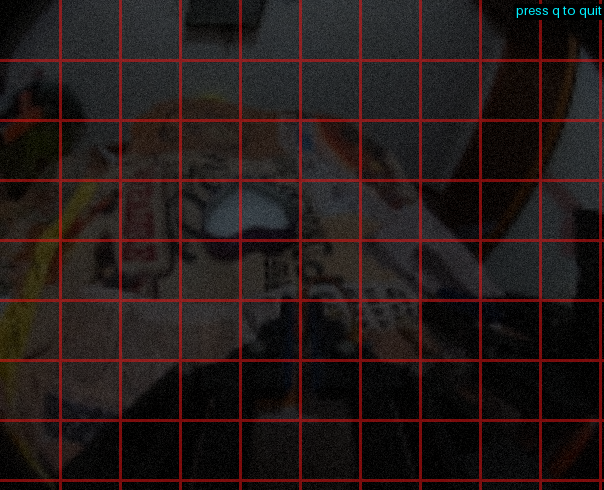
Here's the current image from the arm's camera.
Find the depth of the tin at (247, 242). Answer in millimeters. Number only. 225
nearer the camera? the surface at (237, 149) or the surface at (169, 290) surface at (169, 290)
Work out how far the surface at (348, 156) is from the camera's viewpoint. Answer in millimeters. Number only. 623
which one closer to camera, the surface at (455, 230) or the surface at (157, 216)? surface at (157, 216)
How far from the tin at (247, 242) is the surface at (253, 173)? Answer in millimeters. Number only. 153
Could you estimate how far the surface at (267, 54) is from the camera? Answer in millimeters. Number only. 968
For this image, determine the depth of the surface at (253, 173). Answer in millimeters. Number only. 336
